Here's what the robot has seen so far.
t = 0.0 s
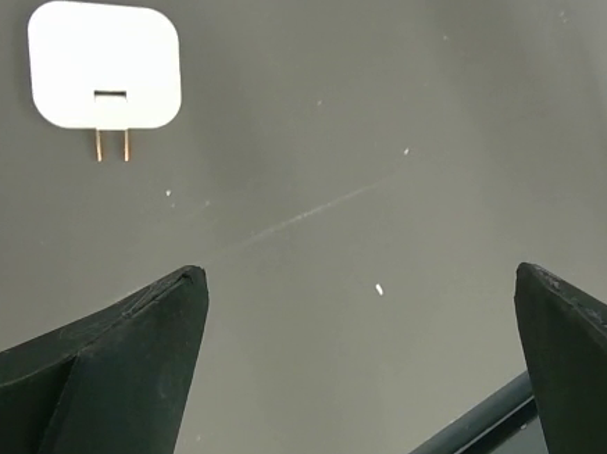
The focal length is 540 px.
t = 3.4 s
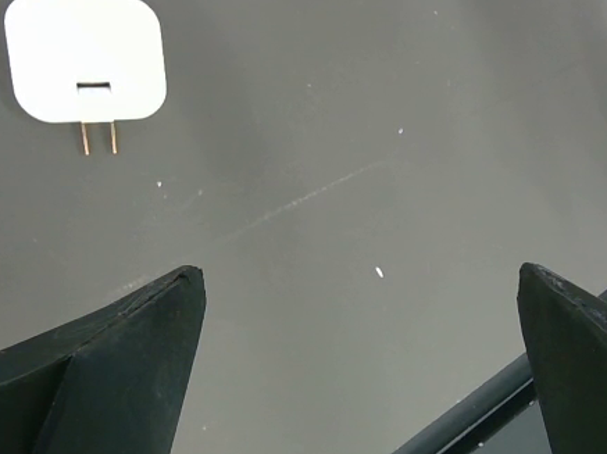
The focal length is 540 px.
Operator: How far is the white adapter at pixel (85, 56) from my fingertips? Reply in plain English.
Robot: I'd put it at 7.2 inches.
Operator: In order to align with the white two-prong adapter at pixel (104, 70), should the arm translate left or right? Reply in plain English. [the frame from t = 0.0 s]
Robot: Hmm, left.
